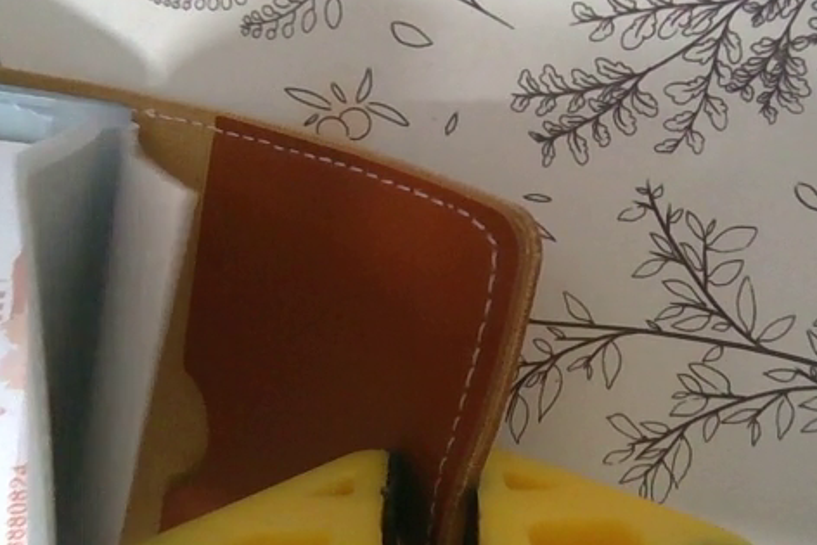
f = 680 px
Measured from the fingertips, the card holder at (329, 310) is 2.7 centimetres away.
